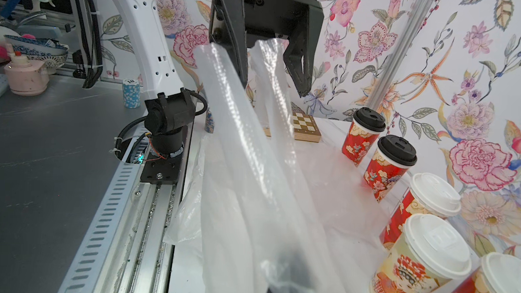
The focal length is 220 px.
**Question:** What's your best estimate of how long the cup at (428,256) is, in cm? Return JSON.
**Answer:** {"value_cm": 16.6}

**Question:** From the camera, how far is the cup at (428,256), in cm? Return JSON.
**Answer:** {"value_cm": 29.6}

